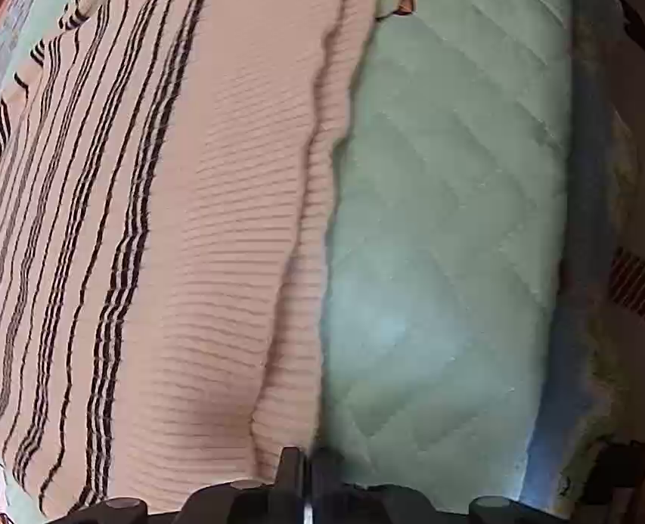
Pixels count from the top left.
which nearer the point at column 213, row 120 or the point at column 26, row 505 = The point at column 213, row 120.
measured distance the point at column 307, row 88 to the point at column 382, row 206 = 5.7 centimetres.
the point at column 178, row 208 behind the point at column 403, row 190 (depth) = 6.9 centimetres.
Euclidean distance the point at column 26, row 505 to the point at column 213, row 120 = 24.7 centimetres.
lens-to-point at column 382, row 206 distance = 16.5 centimetres.
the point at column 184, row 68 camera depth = 26.3 centimetres.
